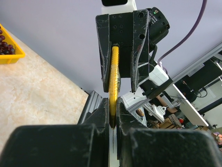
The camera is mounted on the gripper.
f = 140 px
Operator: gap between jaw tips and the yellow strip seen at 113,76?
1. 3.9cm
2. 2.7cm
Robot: 2
